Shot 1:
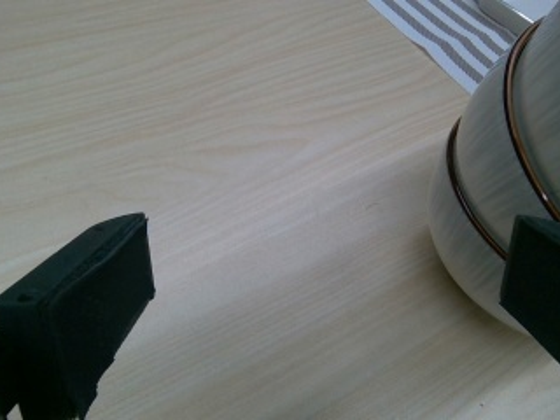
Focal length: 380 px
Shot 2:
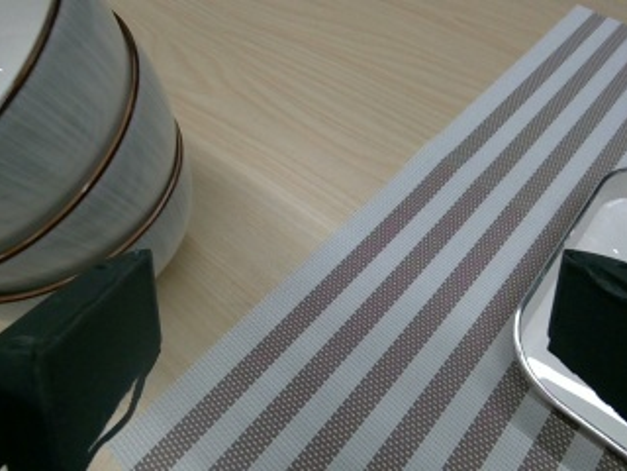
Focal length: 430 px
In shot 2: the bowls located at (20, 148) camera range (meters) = 0.105
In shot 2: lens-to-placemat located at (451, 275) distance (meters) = 0.216
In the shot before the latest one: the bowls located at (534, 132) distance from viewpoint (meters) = 0.105
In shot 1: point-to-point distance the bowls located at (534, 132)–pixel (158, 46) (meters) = 0.261
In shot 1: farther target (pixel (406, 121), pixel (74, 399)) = pixel (406, 121)
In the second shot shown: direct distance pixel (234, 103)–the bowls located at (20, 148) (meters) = 0.196
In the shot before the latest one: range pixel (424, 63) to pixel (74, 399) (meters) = 0.312
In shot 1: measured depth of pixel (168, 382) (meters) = 0.156
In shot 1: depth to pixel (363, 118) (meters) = 0.254
